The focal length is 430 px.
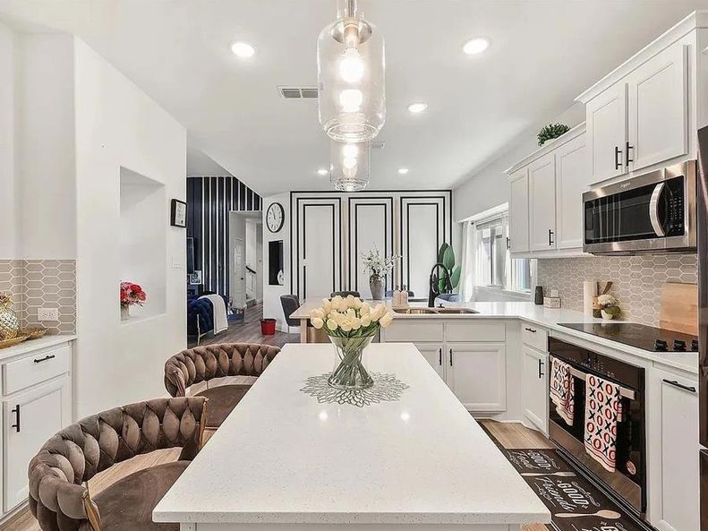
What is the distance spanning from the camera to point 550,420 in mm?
2896

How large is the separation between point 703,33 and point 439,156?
141 inches

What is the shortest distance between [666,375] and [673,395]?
0.08 m

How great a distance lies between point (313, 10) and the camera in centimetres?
229

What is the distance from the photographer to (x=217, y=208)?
30.3ft

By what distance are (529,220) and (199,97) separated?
2968 mm

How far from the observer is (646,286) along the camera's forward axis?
284cm

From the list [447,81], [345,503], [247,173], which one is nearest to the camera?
[345,503]

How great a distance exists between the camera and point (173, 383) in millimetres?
1850

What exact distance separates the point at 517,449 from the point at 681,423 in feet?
4.57

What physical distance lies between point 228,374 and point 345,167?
171 centimetres

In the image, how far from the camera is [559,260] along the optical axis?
13.2 ft

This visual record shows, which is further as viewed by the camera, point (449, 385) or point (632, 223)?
point (449, 385)

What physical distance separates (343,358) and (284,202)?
680 centimetres

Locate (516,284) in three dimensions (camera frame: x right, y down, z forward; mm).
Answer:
(2043, 236, 5474)

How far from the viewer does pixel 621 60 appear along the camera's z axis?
9.32 feet

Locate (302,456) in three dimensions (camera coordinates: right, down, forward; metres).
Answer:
(-0.12, 0.45, 1.03)

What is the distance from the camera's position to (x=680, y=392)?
1.80 meters

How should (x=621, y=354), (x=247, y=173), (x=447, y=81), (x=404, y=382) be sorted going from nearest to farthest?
(x=404, y=382), (x=621, y=354), (x=447, y=81), (x=247, y=173)

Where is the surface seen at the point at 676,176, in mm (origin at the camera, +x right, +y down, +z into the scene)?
(1480, -407, 2018)

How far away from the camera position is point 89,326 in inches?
108

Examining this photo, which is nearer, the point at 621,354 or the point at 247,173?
the point at 621,354
